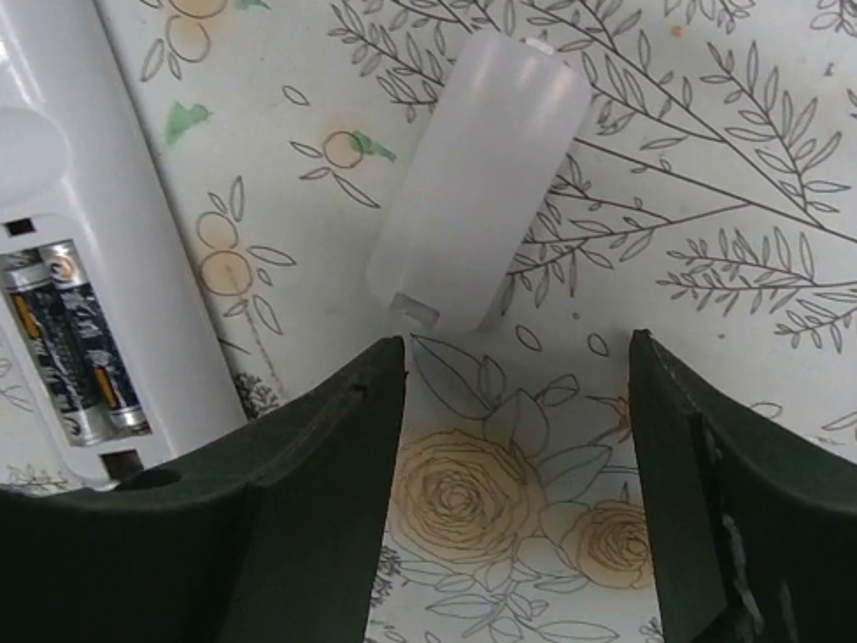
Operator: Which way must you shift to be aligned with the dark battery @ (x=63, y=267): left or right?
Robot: Left, as far as I can tell.
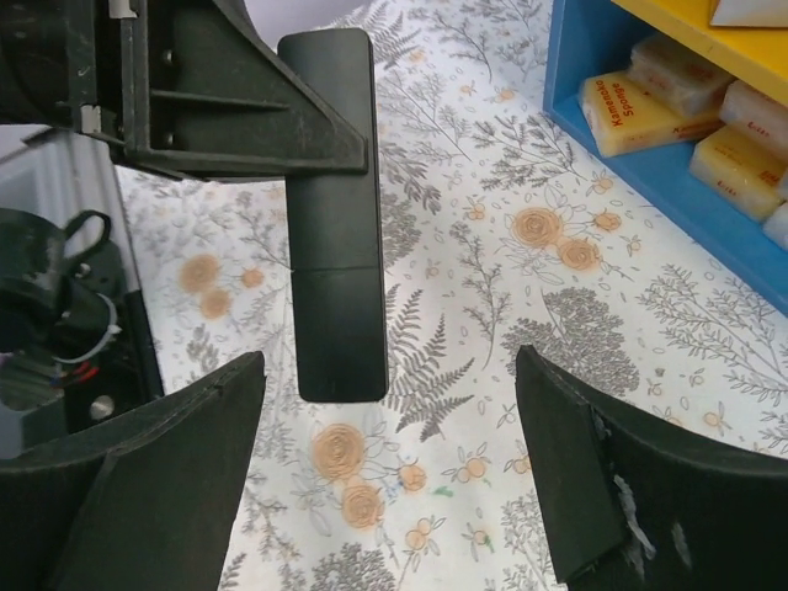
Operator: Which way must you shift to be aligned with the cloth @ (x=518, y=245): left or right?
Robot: Right, as far as I can tell.
